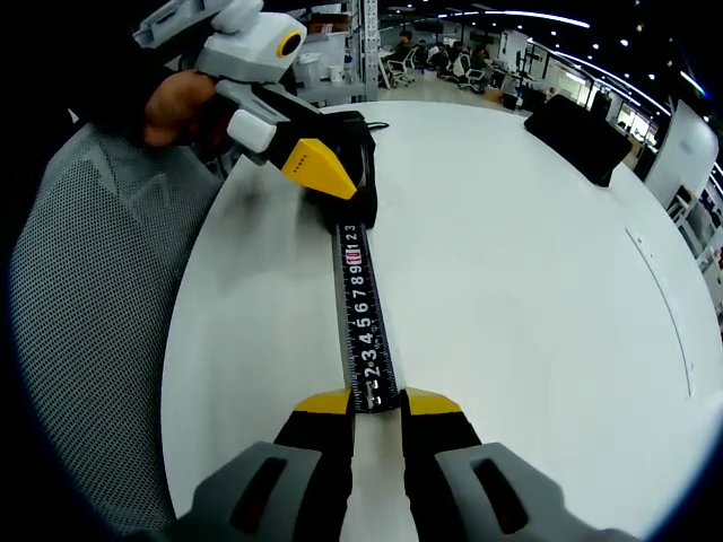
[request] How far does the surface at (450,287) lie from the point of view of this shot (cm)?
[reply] About 16.3 centimetres.
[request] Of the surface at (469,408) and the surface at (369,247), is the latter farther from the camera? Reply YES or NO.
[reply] YES.
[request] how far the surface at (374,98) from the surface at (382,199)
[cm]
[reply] About 86.5 centimetres.
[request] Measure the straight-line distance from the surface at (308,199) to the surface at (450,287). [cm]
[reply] About 15.7 centimetres.
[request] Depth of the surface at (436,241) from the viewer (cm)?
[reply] About 18.7 centimetres.
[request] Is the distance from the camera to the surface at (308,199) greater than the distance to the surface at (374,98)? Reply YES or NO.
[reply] NO.
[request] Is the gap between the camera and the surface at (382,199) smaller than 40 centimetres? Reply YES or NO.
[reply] YES.
